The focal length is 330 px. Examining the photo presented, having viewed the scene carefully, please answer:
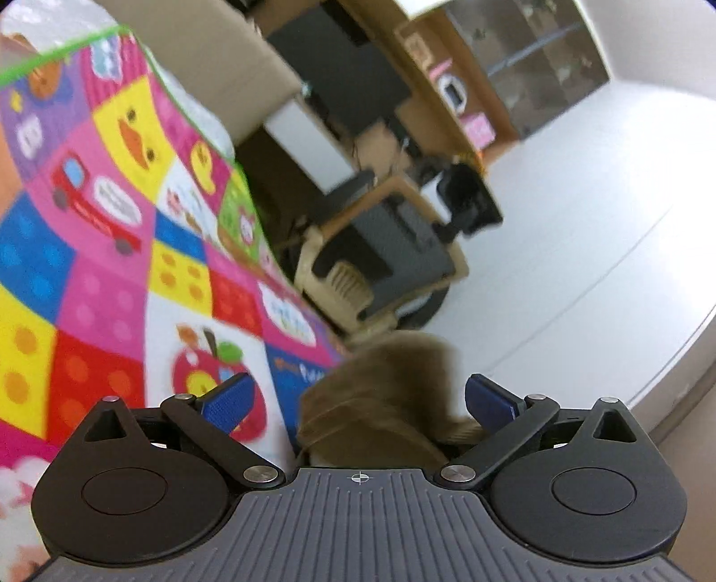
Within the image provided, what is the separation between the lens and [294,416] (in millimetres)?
404

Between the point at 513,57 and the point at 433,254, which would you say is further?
the point at 513,57

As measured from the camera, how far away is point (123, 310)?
255 millimetres

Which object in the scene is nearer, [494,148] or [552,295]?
[552,295]

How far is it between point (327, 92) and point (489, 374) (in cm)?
137.4

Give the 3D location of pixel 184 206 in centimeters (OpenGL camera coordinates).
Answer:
(-32.1, 16.4, -52.4)

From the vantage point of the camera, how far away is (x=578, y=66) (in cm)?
140.3

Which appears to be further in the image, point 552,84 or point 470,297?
point 552,84

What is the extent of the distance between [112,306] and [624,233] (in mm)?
1303

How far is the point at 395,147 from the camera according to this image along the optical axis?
1.73 meters

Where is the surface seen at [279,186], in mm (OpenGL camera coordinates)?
(-387, 507, -1449)

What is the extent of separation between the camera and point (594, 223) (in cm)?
98.9

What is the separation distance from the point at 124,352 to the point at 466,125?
183.4cm

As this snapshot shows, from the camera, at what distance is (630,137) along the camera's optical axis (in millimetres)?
1056

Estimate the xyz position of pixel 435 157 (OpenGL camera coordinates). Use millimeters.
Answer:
(389, 764, -1698)

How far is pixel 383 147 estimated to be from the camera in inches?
67.03

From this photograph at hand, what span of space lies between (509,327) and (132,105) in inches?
44.24

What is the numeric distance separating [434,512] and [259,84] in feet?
4.16

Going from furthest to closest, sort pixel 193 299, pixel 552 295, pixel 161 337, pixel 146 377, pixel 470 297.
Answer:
pixel 470 297 > pixel 552 295 > pixel 193 299 > pixel 161 337 > pixel 146 377

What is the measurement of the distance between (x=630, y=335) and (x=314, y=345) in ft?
2.68

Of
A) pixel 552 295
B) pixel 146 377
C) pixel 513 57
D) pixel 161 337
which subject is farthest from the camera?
pixel 513 57

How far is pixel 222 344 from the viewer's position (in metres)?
0.36

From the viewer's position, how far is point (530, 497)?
5.0 centimetres
